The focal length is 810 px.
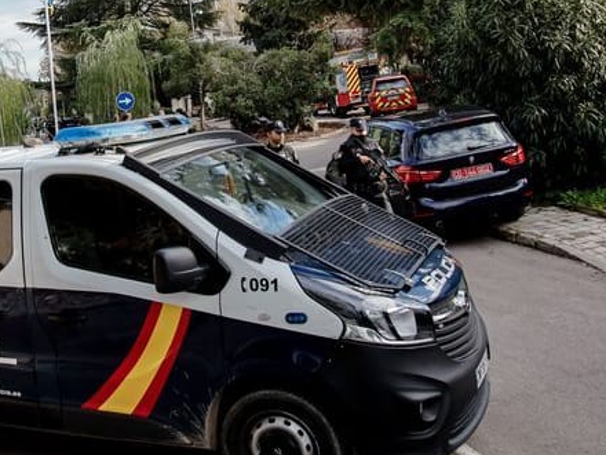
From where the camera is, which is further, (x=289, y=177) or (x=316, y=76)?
(x=316, y=76)

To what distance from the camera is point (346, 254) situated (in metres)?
4.31

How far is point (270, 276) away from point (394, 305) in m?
0.61

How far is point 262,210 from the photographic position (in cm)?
449

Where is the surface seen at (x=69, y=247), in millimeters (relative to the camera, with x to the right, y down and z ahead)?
(-1277, 110, 4351)

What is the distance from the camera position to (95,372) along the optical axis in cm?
432

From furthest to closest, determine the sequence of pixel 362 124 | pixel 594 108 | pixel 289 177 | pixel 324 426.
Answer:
pixel 594 108 > pixel 362 124 > pixel 289 177 > pixel 324 426

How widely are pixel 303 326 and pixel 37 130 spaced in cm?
2736

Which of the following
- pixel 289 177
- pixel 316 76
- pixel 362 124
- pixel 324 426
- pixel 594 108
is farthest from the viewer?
pixel 316 76

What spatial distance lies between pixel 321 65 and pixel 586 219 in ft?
71.1

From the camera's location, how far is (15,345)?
14.7 ft

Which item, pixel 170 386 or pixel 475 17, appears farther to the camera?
pixel 475 17

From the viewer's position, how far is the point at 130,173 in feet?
14.0

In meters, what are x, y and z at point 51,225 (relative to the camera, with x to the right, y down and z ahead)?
(-1.39, -0.01, 4.38)

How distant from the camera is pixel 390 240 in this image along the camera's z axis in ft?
15.7

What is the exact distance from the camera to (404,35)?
753 inches

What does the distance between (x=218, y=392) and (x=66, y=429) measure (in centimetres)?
104

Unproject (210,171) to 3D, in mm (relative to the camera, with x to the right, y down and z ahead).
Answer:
(-534, -321, 4645)

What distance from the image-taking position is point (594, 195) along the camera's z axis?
11680 millimetres

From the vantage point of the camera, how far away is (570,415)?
5146 mm

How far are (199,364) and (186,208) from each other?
798 millimetres

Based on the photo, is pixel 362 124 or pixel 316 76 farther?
pixel 316 76

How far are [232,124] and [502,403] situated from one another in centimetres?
2690
